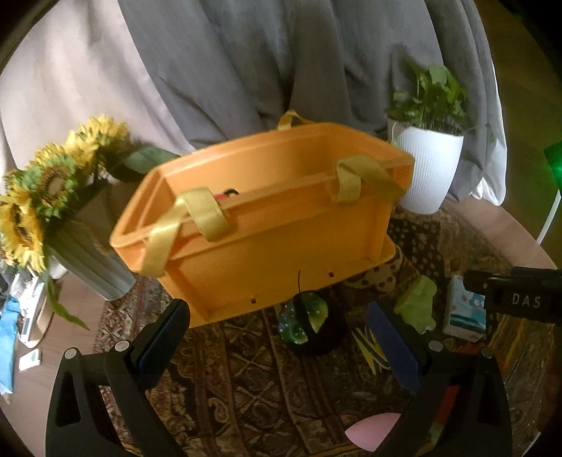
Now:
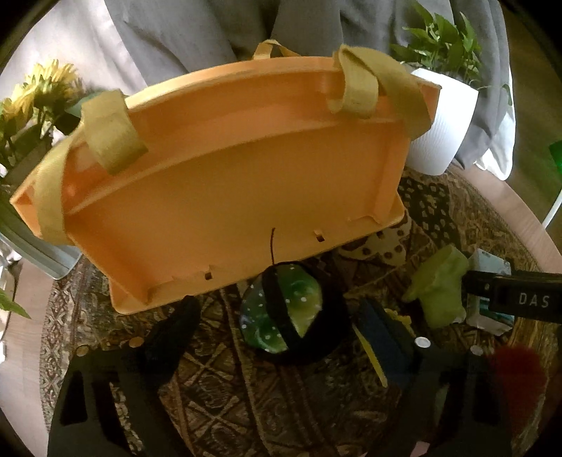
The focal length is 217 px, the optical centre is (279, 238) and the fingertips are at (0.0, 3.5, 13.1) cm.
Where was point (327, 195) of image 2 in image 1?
[335, 246]
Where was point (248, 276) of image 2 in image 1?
[281, 301]
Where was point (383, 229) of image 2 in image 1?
[379, 265]
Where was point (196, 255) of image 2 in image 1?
[245, 288]
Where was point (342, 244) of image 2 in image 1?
[347, 277]
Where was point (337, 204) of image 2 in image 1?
[342, 251]
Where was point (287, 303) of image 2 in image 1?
[308, 314]
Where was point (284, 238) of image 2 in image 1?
[306, 276]
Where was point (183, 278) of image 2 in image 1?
[235, 303]
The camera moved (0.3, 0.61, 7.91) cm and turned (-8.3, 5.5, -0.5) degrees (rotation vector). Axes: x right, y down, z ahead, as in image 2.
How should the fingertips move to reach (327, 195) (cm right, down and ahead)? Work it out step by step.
Same point in image 1: (335, 246)
Lens distortion: small
Without the rotation = (335, 246) rotated by (8.3, -5.5, 0.5) degrees = (314, 215)
Disparity in y = 215 - 195 = 20 px
Pixels from centre = 215 - 238 = -23 px
Depth = (focal length * move down - pixels from centre * move ahead) / disparity = (217 * 0.61 - (-23) * 7.91) / 20 = (132.37 - (-181.93)) / 20 = 314.3 / 20 = 15.7 cm
Right of the camera ~ 3.6 cm
Down from the camera ~ -3.3 cm
From the fingertips = (right, down, depth) - fingertips = (3.6, -3.3, 15.7) - (0.0, 3.5, 13.1) = (3.6, -6.8, 2.6) cm
Between the fingers? no
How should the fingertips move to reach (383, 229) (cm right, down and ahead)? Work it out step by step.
Same point in image 1: (379, 265)
Lens distortion: small
Without the rotation = (379, 265) rotated by (8.3, -5.5, 0.5) degrees = (354, 234)
Disparity in x = 354 - 383 = -29 px
Pixels from centre = 354 - 279 = 75 px
Depth = (focal length * move right - pixels from centre * move ahead) / disparity = (217 * 0.3 - 75 * 7.91) / (-29) = (65.1 - 593.25) / (-29) = -528.15 / (-29) = 18.2 cm
Right of the camera ~ 9.5 cm
Down from the camera ~ -0.9 cm
From the fingertips = (right, down, depth) - fingertips = (9.5, -0.9, 18.2) - (0.0, 3.5, 13.1) = (9.5, -4.4, 5.1) cm
Between the fingers? no
